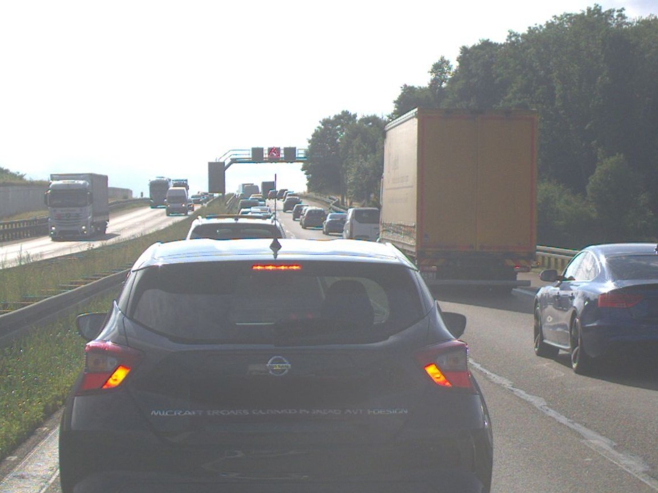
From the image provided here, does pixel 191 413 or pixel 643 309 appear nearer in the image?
pixel 191 413

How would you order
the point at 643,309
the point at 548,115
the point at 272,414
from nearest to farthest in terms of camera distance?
the point at 272,414 → the point at 643,309 → the point at 548,115

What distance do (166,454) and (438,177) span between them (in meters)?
33.5

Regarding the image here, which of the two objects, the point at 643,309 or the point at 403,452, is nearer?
the point at 403,452

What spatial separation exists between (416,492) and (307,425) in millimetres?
491

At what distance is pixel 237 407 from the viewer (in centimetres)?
748

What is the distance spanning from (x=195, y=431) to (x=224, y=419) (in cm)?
12

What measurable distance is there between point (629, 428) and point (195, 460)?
8142 millimetres

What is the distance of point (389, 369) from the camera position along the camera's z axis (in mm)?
7537

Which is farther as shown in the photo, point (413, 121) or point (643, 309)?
point (413, 121)

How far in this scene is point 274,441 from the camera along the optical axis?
7396 millimetres

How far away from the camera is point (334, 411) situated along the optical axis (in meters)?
7.44

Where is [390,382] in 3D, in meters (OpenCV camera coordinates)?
(0.24, 0.52, 7.60)

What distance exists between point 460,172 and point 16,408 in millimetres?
27419

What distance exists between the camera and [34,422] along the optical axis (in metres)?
14.0

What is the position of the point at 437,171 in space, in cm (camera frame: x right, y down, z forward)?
(225, -156, 4070)

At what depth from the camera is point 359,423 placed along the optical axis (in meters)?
7.54

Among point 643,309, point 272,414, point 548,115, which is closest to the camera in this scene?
point 272,414

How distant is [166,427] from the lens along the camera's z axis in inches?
294

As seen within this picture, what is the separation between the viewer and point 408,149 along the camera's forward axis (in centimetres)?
4855

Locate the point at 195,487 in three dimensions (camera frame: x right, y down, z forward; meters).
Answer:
(-0.51, 0.92, 7.55)

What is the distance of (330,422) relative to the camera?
746 centimetres

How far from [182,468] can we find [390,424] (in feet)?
2.78
